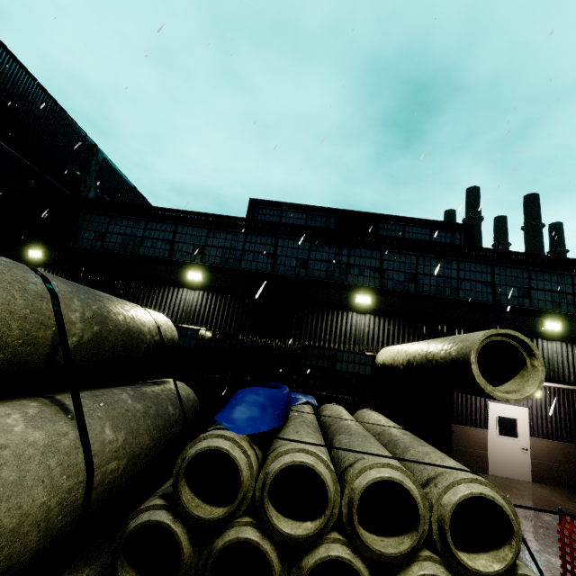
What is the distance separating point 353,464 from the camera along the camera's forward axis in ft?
12.9

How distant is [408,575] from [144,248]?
1118cm

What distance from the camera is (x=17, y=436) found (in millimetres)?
2936

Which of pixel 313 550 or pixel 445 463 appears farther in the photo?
pixel 445 463

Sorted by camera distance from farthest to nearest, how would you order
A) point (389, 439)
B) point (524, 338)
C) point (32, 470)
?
point (389, 439), point (524, 338), point (32, 470)

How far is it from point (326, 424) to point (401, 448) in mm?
1996

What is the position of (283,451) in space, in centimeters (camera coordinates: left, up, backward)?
(5, -213, -375)

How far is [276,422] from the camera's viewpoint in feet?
15.3

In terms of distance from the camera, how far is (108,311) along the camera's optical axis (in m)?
5.25

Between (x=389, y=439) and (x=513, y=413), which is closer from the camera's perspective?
(x=389, y=439)

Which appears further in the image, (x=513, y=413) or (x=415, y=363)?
(x=513, y=413)

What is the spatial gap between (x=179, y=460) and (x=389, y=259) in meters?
9.02

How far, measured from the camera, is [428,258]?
10.4m

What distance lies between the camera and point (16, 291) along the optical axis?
3508 millimetres

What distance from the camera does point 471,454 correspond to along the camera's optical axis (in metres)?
10.5

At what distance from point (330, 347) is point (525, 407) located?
7901mm

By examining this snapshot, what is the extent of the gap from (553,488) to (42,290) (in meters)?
15.4

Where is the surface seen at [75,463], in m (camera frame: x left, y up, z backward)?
(2.47, -2.03, -3.35)

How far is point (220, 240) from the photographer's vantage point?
10.8 meters

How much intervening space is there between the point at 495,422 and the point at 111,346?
12872 mm

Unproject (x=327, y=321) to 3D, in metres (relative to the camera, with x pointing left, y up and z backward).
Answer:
(-1.33, -1.15, -9.80)

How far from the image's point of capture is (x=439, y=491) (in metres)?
3.60

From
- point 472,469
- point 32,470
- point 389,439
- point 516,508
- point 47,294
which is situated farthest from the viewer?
point 472,469
